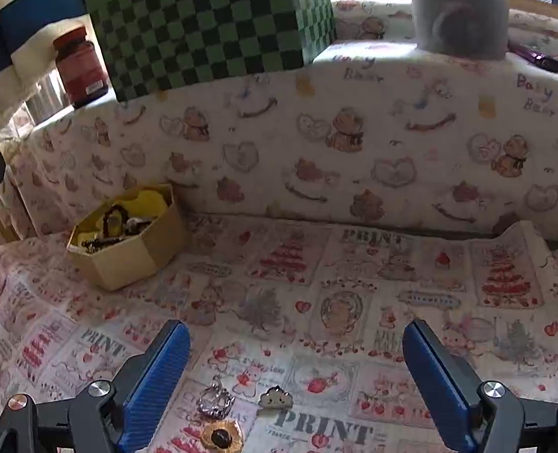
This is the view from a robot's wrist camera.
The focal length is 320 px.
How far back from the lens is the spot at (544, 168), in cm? 18.2 cm or so.
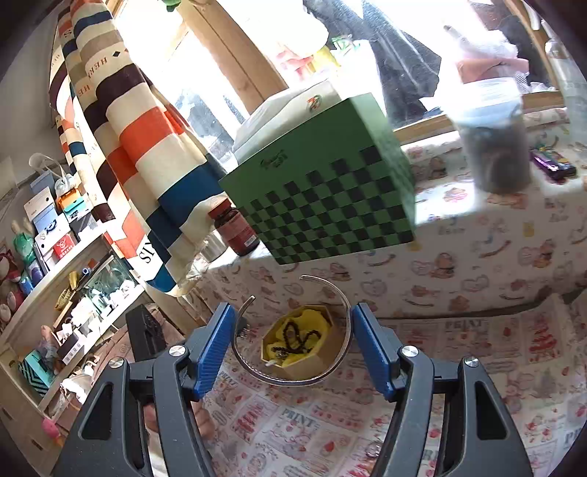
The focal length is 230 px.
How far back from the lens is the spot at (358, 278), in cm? 27.8 cm or so.
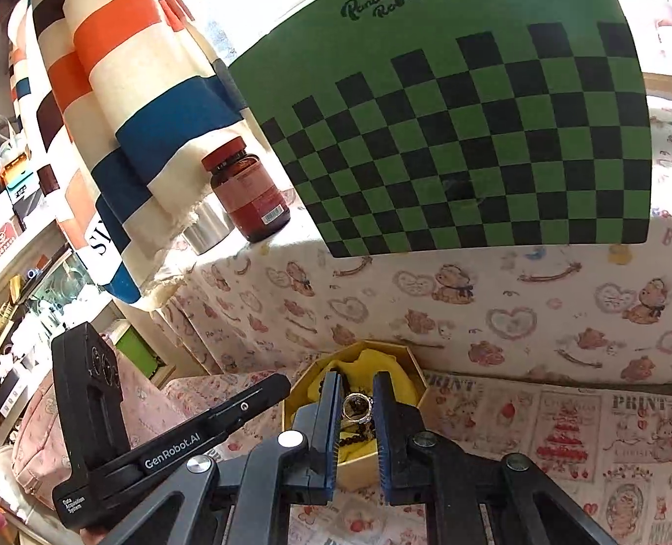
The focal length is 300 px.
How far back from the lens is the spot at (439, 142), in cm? 10.8 cm or so.
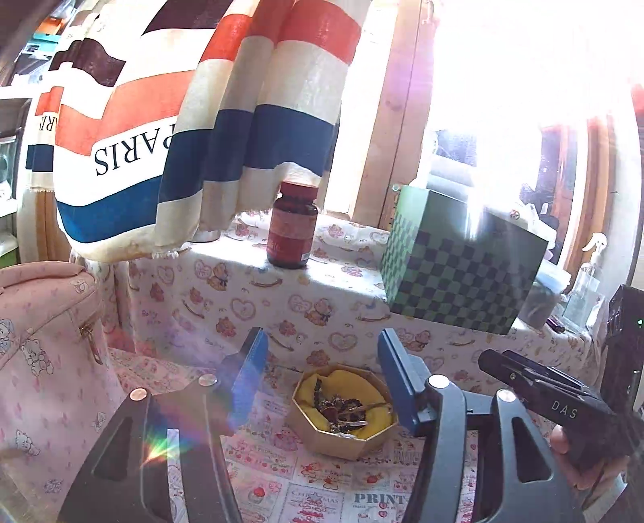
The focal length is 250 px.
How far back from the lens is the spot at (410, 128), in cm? 35.4 cm or so.
